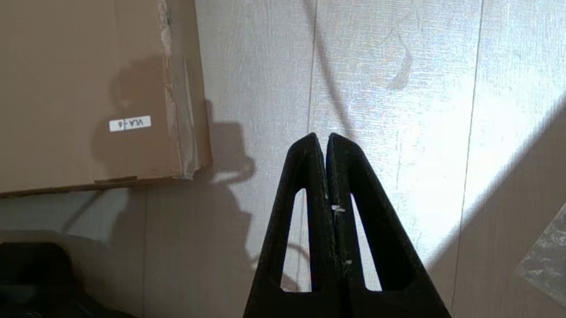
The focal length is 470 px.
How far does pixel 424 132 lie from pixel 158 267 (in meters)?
0.39

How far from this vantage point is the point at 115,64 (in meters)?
0.43

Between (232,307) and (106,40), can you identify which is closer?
(106,40)

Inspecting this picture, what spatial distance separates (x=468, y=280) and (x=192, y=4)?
1.576ft

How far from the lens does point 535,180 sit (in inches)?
22.44

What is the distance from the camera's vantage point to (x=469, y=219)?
0.58 m

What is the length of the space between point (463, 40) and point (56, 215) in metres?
0.56

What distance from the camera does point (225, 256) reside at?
603 mm

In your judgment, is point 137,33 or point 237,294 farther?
point 237,294

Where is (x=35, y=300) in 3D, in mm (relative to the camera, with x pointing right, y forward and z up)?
(-212, 395, -121)

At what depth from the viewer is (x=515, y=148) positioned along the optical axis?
0.57 metres

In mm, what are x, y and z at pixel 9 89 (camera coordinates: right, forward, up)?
(-259, 439, 66)

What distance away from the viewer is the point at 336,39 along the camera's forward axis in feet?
1.85

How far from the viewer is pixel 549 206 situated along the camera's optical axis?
1.874ft

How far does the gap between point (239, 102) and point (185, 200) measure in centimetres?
14.4

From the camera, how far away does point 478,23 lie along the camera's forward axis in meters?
0.55

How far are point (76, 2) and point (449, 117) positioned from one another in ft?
1.41

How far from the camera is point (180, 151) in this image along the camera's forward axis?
0.43 meters

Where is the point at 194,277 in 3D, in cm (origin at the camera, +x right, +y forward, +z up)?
(-11.7, 60.9, -15.6)

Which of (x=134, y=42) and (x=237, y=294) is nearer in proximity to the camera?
(x=134, y=42)

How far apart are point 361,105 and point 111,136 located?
296 millimetres
